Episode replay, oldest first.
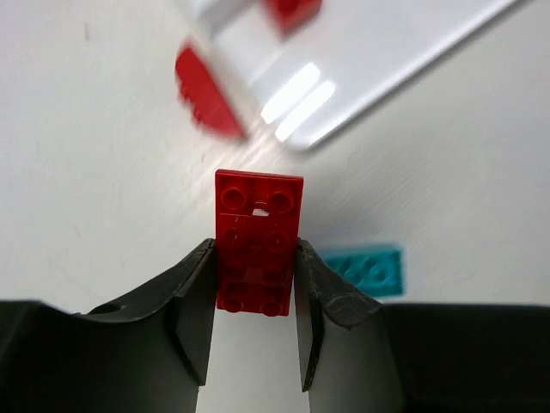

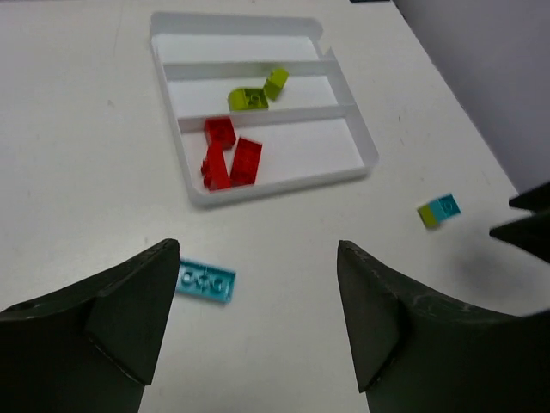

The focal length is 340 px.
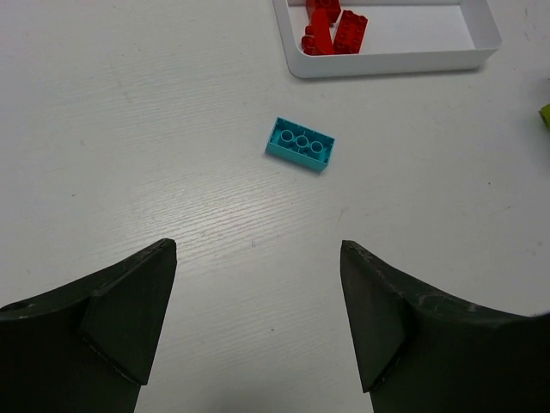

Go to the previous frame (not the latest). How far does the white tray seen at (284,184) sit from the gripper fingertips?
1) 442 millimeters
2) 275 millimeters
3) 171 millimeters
2)

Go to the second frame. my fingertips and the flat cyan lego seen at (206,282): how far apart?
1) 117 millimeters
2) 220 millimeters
2)

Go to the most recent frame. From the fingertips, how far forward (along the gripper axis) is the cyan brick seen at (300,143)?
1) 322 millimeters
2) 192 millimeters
2)

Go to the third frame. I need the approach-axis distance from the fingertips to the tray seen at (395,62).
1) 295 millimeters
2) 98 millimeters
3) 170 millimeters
1)

